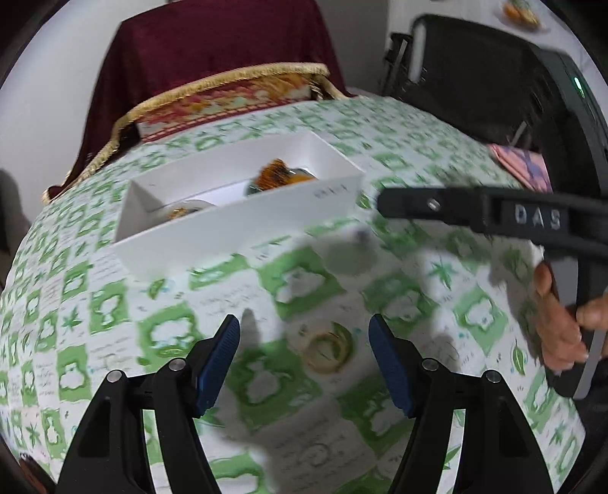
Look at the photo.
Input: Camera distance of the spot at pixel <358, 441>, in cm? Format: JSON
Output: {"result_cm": 8.7}
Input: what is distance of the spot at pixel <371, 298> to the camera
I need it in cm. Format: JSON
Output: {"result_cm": 14.3}
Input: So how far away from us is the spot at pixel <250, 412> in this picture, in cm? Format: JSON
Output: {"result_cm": 9.8}
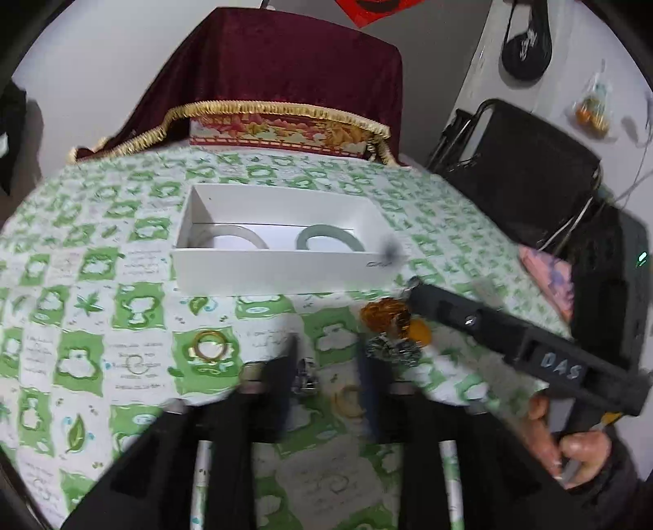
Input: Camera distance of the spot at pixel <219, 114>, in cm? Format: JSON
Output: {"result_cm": 38.8}
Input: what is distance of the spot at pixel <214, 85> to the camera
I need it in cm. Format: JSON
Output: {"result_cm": 33.5}
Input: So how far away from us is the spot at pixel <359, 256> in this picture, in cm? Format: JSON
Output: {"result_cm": 19.1}
